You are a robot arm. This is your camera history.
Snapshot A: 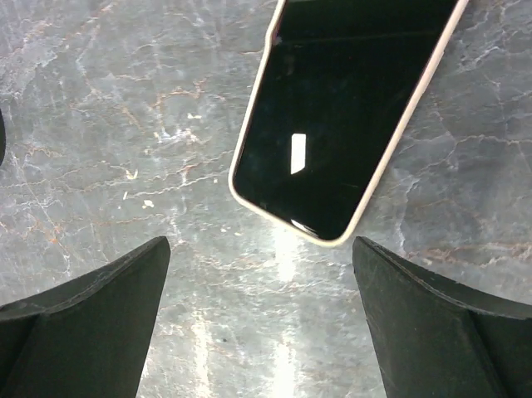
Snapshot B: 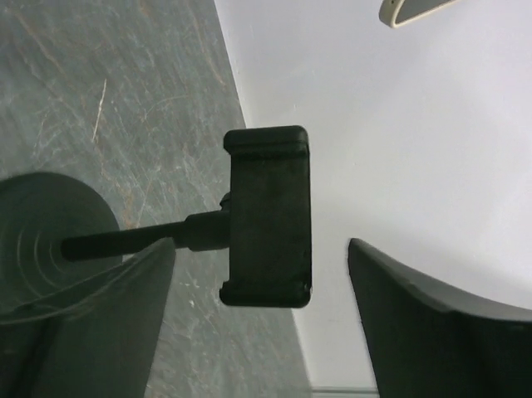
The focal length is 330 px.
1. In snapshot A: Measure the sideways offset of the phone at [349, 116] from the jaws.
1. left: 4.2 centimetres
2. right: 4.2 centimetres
2
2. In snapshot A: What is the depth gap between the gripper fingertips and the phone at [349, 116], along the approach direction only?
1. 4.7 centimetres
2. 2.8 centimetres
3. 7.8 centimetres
1
